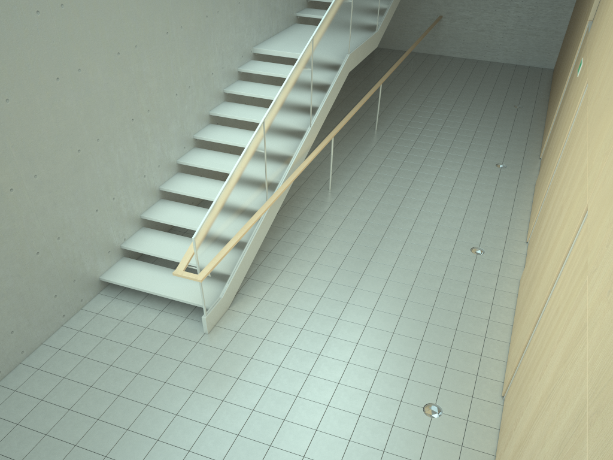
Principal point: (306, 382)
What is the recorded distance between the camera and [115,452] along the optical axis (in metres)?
4.50

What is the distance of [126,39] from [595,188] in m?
4.92

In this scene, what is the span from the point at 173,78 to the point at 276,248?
2.39m

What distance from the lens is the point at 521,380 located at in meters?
4.37

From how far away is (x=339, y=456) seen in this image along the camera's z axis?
4517 mm

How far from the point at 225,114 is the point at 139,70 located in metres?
1.67

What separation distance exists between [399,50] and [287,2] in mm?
6510

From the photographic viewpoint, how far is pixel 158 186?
662 centimetres

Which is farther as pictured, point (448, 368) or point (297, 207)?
point (297, 207)

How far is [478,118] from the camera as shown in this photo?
10.4 metres

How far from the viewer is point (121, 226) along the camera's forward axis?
615 cm

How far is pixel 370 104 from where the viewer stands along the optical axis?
10.8m

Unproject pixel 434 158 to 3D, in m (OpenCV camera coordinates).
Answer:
(2.25, -3.94, 8.96)

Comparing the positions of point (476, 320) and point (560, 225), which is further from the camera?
point (476, 320)

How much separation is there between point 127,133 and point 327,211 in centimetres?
296

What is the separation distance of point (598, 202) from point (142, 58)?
5.10 meters

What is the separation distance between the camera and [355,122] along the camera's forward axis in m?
10.1

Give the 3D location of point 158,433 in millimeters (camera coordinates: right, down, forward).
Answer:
(-1349, 472, 4648)

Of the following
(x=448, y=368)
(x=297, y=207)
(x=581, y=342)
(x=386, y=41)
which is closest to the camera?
(x=581, y=342)

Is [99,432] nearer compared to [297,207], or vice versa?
[99,432]

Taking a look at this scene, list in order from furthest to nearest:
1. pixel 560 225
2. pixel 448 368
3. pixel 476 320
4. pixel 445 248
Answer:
pixel 445 248, pixel 476 320, pixel 448 368, pixel 560 225

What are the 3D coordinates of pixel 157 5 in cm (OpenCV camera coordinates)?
(-166, -421, 569)

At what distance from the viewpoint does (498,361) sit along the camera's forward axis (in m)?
5.40
